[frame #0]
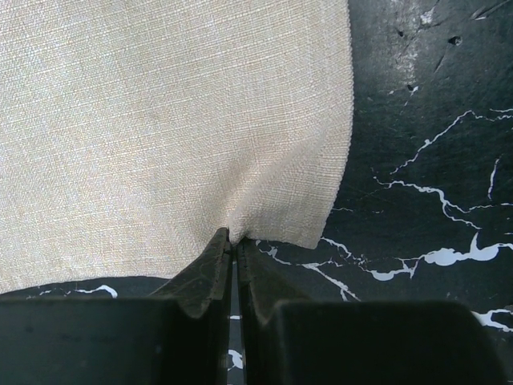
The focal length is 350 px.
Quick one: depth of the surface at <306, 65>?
Roughly 13.7 cm.

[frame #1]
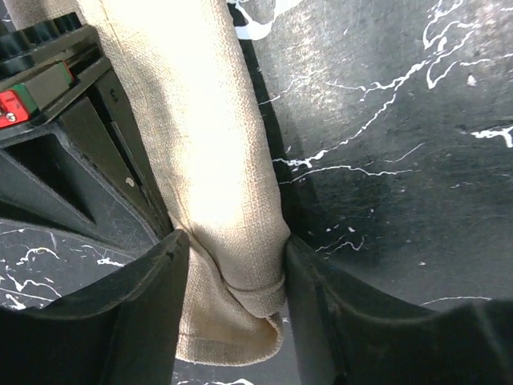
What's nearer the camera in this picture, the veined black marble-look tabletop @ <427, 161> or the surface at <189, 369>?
The veined black marble-look tabletop @ <427, 161>.

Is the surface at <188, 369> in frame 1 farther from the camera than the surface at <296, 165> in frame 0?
Yes.

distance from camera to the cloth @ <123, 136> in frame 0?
Roughly 15.5 cm.

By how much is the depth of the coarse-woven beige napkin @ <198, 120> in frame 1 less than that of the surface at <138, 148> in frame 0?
2.2 cm.

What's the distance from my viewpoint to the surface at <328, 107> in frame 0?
Roughly 14.0 cm.

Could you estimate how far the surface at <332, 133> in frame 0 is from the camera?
Roughly 14.3 cm.

